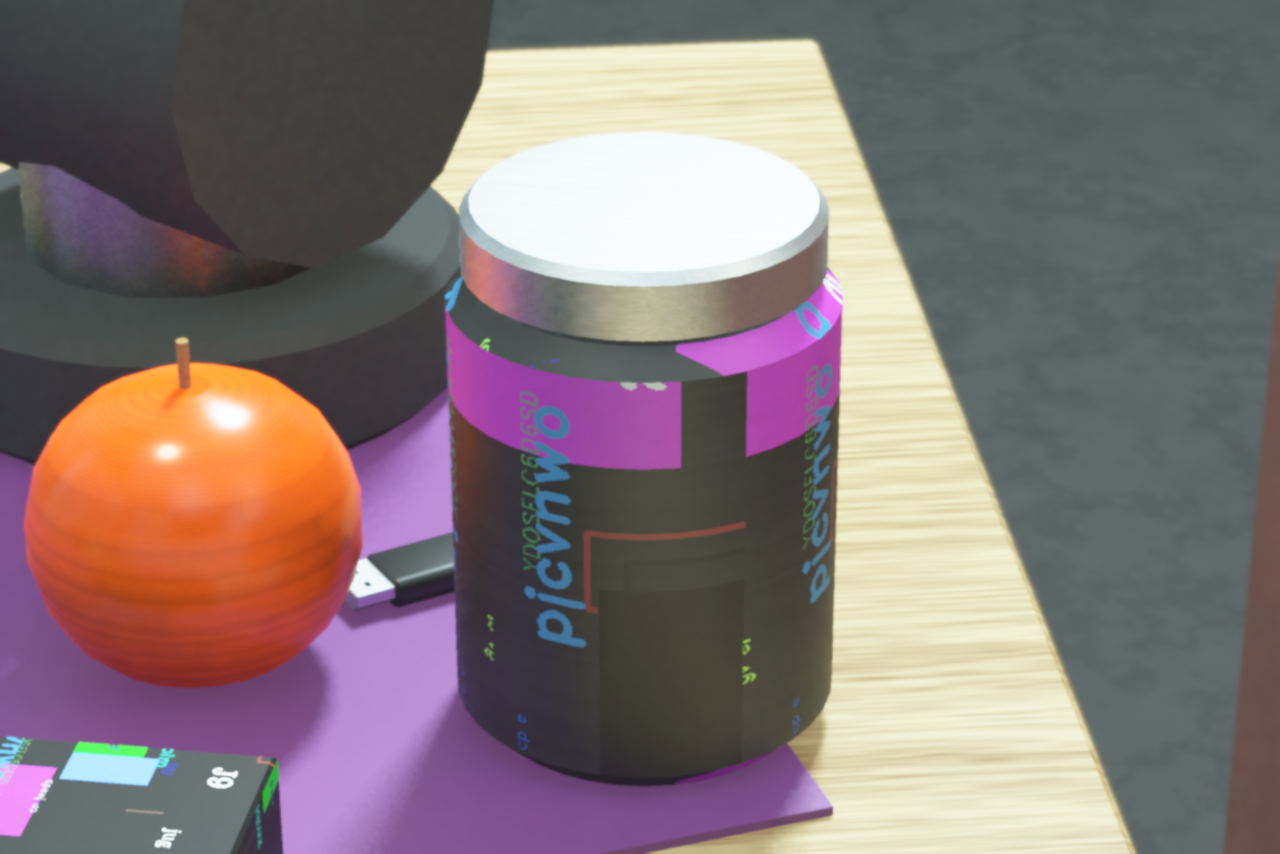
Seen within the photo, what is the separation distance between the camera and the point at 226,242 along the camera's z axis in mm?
746

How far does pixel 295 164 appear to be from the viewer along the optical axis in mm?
750

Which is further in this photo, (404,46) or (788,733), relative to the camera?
(404,46)

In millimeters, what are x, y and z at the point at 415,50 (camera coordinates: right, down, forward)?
(-52, -87, 770)

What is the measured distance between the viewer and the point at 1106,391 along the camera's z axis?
267.4cm

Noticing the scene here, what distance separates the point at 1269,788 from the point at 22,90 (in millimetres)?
556

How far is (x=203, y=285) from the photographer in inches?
30.47

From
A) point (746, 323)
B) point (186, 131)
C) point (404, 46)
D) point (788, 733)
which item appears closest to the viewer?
point (746, 323)

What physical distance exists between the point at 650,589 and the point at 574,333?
0.05m

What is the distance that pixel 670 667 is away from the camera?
2.089 feet

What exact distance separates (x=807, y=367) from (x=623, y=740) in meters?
0.08

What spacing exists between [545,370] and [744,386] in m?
0.04

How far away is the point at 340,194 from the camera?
2.509 feet

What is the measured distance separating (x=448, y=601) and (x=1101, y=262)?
7.312 feet

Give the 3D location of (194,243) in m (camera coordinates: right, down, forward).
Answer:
(-0.103, -0.042, 0.769)

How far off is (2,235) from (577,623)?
0.785 feet

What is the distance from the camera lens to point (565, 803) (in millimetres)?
650

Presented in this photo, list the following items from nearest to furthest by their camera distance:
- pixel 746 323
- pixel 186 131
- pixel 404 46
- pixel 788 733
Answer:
pixel 746 323, pixel 788 733, pixel 186 131, pixel 404 46

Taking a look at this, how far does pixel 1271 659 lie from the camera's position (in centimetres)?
112.3

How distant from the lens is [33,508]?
0.67 m

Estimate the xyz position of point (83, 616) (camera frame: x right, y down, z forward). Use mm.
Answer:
(-110, 38, 663)

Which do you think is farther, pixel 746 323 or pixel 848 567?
pixel 848 567

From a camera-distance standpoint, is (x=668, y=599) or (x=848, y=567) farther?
(x=848, y=567)
